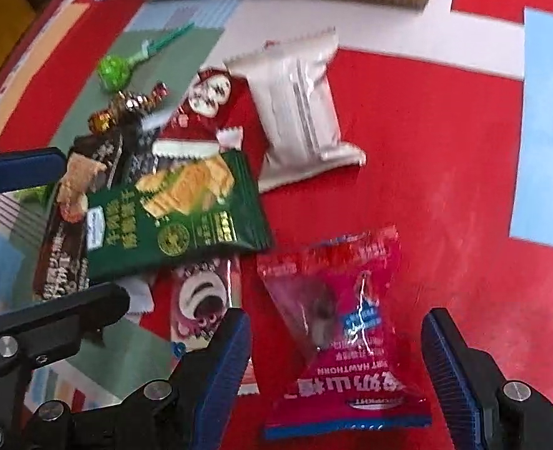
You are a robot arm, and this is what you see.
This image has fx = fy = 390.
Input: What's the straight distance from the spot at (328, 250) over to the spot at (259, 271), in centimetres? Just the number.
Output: 3.0
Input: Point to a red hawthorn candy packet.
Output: (344, 332)
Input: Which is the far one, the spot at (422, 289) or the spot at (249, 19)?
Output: spot at (249, 19)
